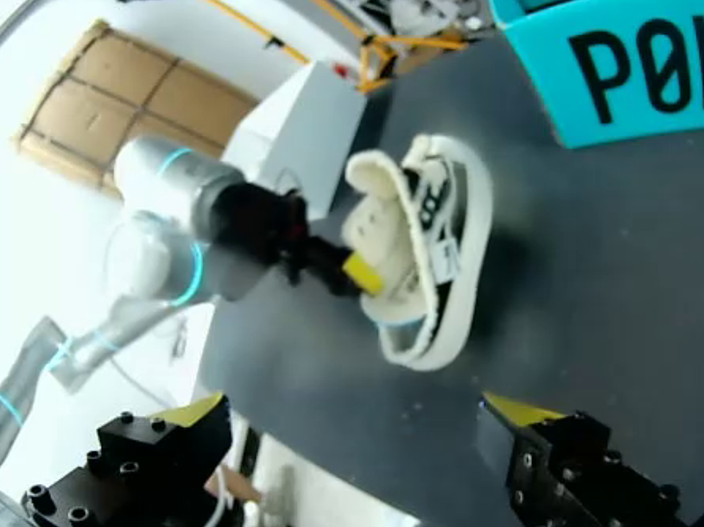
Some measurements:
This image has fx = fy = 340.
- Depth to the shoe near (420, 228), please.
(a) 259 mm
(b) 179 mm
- a
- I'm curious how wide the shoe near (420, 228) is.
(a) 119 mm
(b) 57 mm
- a
